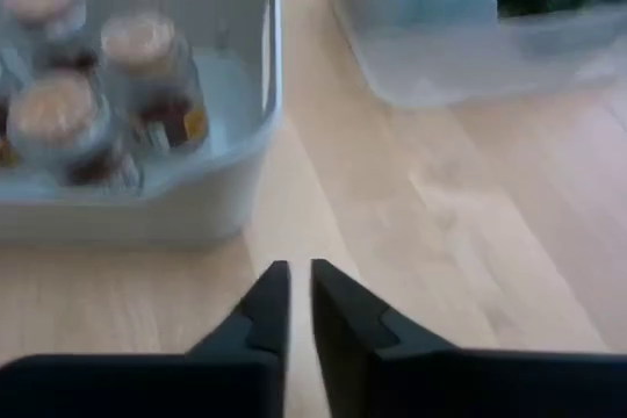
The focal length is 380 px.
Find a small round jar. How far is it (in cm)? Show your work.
Pixel: (151, 79)
Edges: (110, 94), (196, 74)
Span in pixels = √((196 - 110)² + (94 - 74)²) = 88 px
Real span ≈ 3.7 cm
Depth = focal length · real span / span in pixels = 380 · 3.7 / 88 = 16.0 cm
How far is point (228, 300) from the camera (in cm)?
16.7
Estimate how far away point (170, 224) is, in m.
0.147
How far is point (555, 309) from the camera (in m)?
0.173
